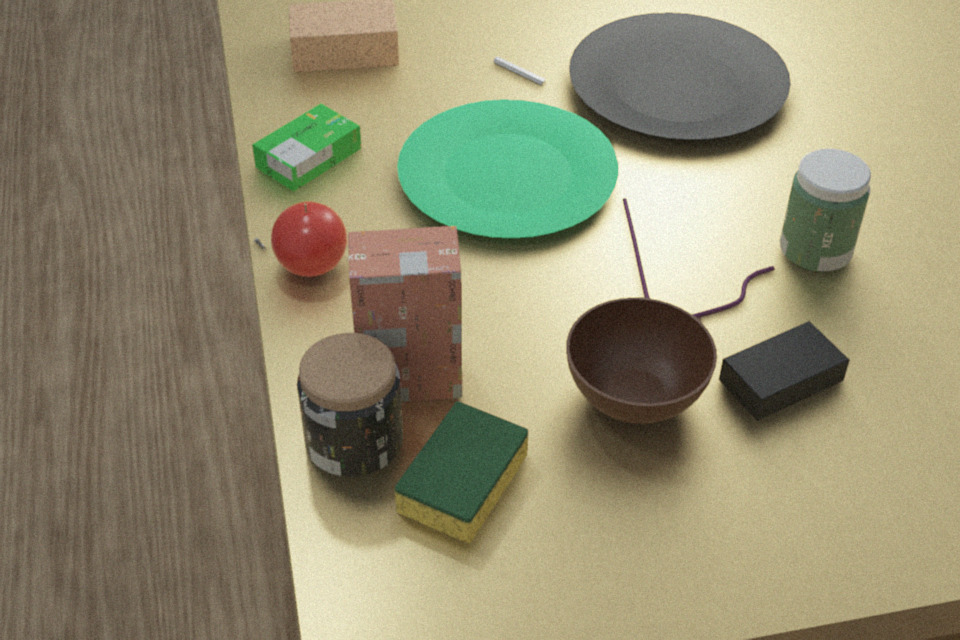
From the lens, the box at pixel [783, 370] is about 1.24 metres away.
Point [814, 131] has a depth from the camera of 1.56 metres.
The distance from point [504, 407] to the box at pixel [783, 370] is 0.26 metres.
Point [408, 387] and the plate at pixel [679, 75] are 0.61 metres apart.
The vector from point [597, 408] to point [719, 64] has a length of 0.62 metres.
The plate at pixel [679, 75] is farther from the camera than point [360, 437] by 0.48 metres.
